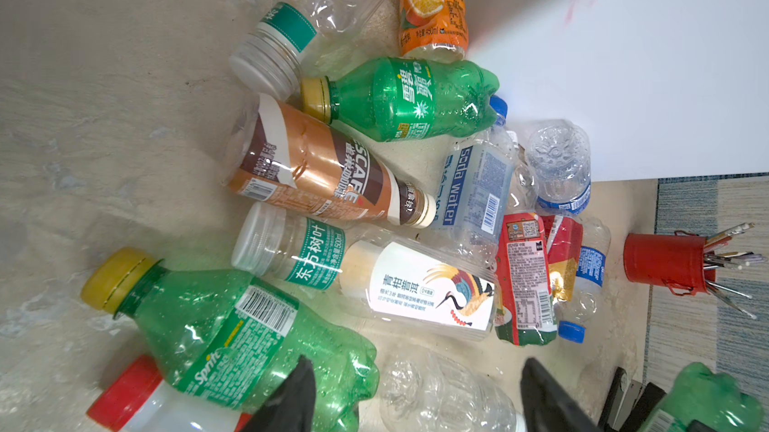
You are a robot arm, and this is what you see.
**What gripper opening do I need for the yellow cap near (117, 276)? Roughly is fine.**
2 cm

**Depth estimate for the blue cap near (572, 333), please. Roughly is fine.**
39 cm

**Depth of the white cap near (257, 245) from the viewer? Roughly is fine.**
17 cm

